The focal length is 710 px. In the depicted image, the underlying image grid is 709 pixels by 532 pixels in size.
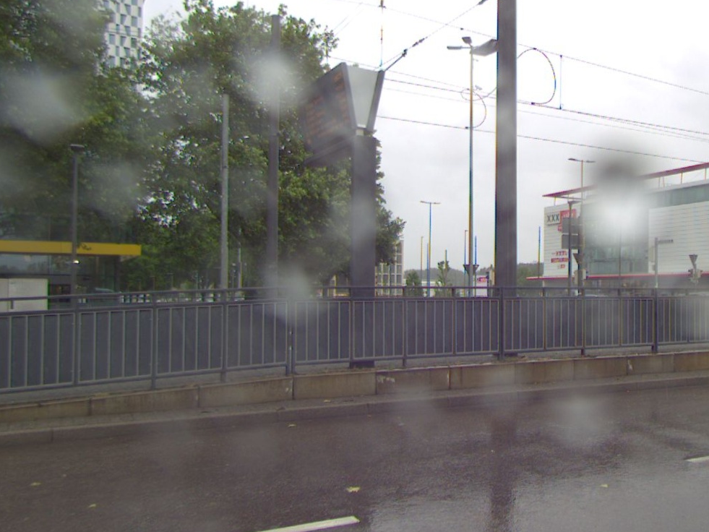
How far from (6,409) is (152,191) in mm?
31796

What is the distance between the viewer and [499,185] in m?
9.78

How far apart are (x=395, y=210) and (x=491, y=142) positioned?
168 ft

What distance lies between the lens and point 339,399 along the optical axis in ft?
26.2

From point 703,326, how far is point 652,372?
6.09 feet

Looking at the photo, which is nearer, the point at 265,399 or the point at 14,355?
the point at 14,355

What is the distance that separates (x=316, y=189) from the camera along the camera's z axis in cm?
3768

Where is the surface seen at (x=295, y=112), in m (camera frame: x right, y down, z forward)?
(-0.78, -2.03, 10.09)

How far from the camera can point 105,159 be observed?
33.6m

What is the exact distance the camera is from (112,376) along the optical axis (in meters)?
7.49

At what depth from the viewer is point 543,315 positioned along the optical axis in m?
9.58

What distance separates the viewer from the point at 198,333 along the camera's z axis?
783 centimetres

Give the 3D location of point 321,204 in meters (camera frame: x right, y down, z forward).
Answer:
(-1.55, -2.98, 37.22)

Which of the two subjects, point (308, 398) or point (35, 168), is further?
point (35, 168)

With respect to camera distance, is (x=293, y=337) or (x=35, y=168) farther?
(x=35, y=168)

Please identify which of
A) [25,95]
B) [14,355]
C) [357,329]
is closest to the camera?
[14,355]

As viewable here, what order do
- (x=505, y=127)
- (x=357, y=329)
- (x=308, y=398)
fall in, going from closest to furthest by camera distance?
(x=308, y=398) → (x=357, y=329) → (x=505, y=127)

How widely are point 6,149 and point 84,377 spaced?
96.6 feet

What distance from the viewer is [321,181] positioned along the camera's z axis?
123 feet

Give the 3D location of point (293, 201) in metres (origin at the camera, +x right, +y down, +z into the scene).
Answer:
(-3.05, -3.26, 38.47)

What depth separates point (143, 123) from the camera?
37788 mm

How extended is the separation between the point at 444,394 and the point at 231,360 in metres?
2.40

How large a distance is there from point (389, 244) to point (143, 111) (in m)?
27.2
